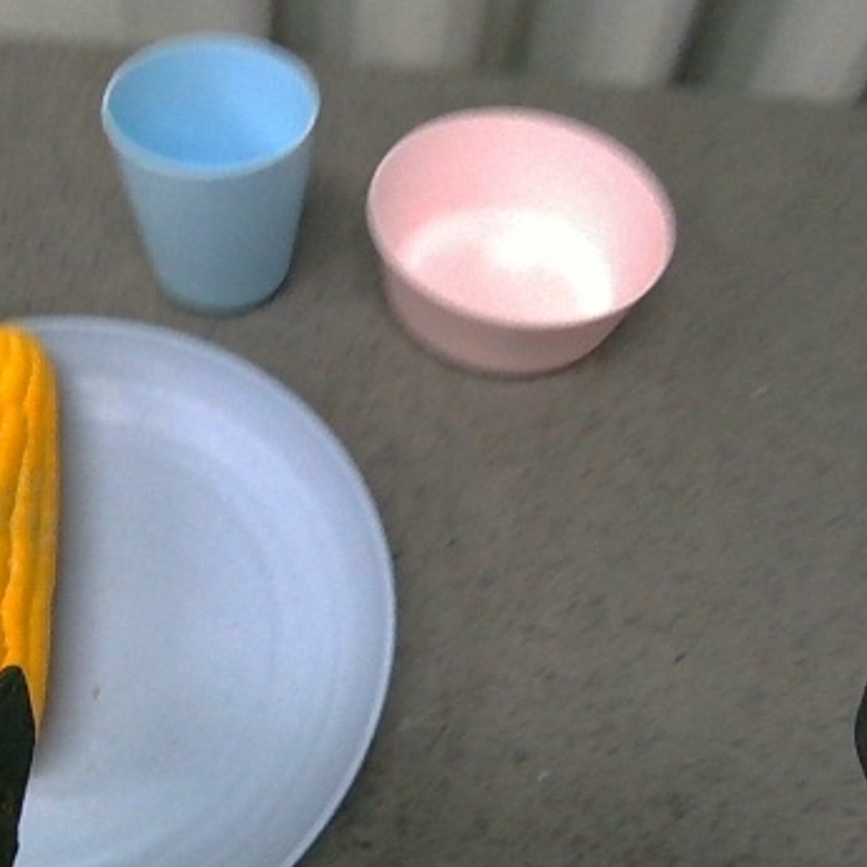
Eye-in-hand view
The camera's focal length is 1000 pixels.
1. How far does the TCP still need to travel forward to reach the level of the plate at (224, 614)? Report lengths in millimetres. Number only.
187
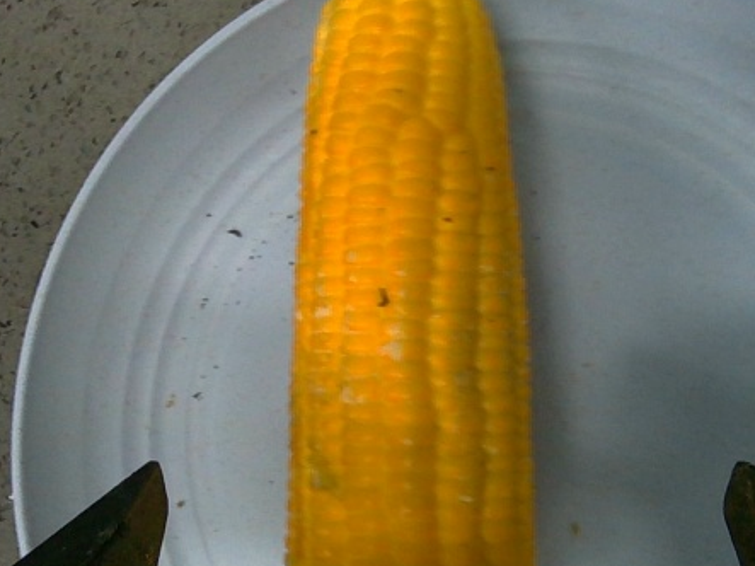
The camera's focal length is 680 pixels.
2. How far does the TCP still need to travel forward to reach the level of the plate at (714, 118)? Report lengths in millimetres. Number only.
78
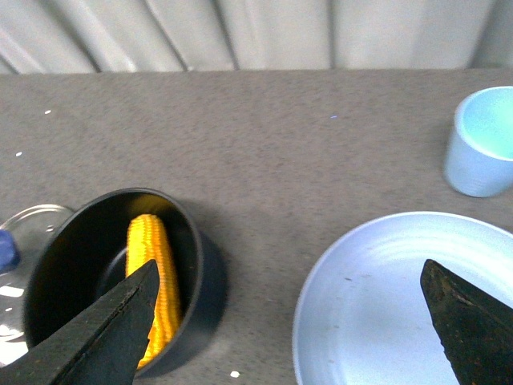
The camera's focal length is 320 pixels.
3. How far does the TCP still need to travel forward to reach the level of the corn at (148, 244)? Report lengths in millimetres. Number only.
181
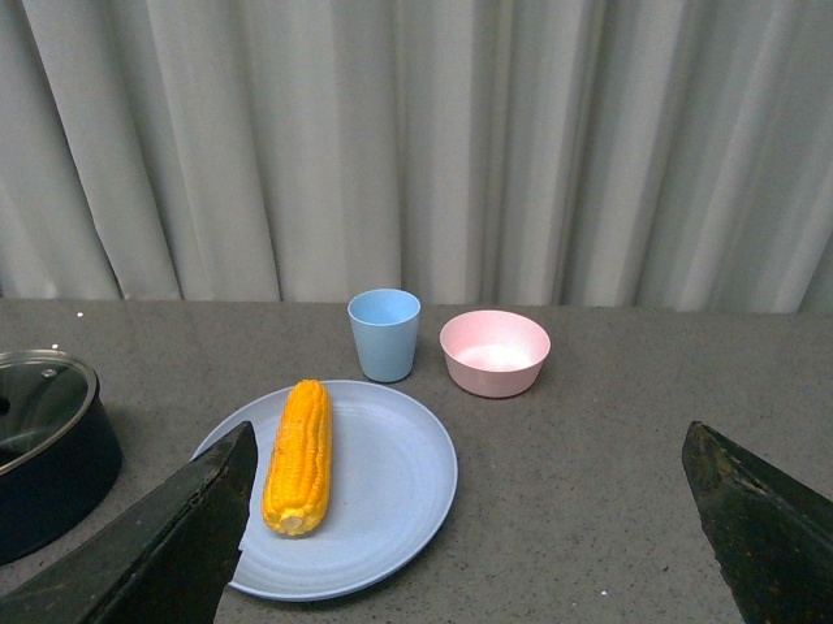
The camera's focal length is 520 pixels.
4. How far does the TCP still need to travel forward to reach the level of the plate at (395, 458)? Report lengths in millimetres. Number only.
265
